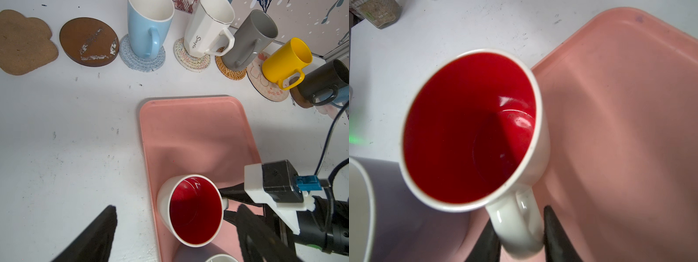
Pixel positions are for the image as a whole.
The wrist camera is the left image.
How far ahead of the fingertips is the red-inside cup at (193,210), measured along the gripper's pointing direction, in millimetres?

In the pointing direction, the distance still to close between the jaws and the red-inside cup at (193,210) is 119 millimetres.

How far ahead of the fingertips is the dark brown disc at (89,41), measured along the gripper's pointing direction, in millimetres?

In the pointing direction, the distance still to close between the jaws and the dark brown disc at (89,41) is 288 millimetres.

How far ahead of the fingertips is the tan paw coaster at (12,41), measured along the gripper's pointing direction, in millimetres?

In the pointing direction, the distance still to close between the jaws and the tan paw coaster at (12,41) is 242 millimetres.

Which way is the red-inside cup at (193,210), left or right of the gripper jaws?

Relative to my fingers, the red-inside cup at (193,210) is on my right.

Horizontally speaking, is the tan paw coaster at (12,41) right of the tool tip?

no

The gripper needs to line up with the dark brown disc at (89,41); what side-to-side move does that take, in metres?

The lateral offset of the dark brown disc at (89,41) from the gripper fingertips is 0.173 metres to the left.

